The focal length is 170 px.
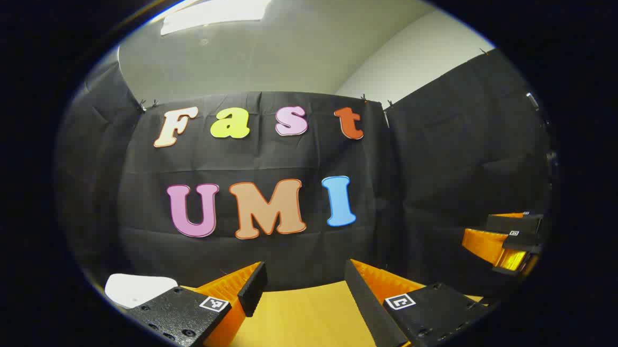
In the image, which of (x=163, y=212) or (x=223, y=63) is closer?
(x=163, y=212)

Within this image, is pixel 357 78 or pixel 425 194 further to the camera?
pixel 357 78

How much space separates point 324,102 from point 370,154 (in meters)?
0.47

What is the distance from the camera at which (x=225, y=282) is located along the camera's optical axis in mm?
80

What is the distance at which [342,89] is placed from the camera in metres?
1.95

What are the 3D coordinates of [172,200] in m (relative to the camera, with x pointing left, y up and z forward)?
(0.681, -0.146, 0.630)

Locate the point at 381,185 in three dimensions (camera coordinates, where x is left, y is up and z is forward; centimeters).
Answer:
(-38.4, -6.7, 82.5)

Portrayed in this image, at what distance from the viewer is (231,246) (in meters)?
0.65

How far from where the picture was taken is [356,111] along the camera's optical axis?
991 millimetres

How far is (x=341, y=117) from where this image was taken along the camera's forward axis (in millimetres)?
947

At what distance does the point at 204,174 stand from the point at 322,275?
0.82 meters

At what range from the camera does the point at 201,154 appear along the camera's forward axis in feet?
2.45

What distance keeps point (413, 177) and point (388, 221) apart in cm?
29.8

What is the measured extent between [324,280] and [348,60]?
2.37 meters

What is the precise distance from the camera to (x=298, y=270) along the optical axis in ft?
2.24

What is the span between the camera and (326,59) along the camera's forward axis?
1.57 m

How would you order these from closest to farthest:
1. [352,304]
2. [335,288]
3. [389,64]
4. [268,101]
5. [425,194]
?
1. [352,304]
2. [335,288]
3. [425,194]
4. [268,101]
5. [389,64]
